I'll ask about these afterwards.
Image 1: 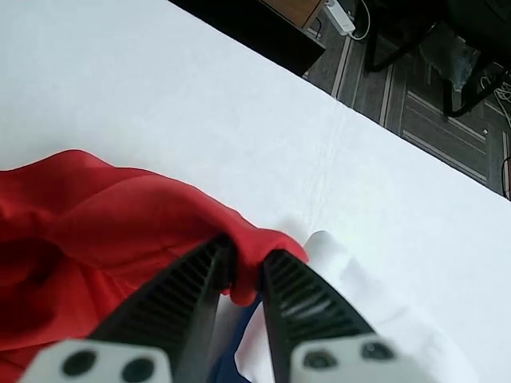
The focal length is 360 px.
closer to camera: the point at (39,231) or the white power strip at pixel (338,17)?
point at (39,231)
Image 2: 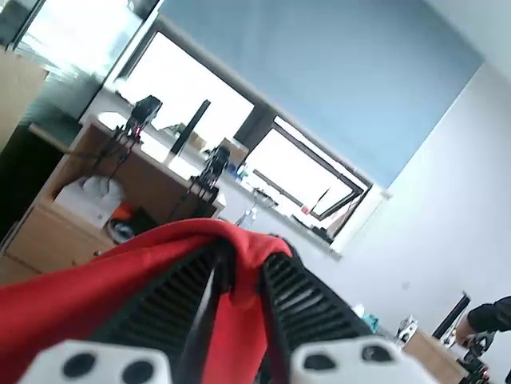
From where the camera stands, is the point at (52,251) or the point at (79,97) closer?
point at (52,251)
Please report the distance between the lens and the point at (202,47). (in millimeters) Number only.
2211
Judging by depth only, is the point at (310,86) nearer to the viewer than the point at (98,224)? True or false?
false
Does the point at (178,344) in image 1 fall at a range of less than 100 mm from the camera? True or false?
true
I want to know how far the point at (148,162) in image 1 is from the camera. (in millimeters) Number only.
272
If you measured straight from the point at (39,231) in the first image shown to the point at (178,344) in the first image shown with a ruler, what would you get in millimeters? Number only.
159
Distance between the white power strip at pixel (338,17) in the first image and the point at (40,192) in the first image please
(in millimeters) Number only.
1615
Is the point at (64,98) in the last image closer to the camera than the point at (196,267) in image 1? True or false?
false
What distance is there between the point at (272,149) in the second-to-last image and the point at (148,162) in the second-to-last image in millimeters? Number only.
107
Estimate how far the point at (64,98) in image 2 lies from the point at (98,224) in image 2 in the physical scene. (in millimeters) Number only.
1023
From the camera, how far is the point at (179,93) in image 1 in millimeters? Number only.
305
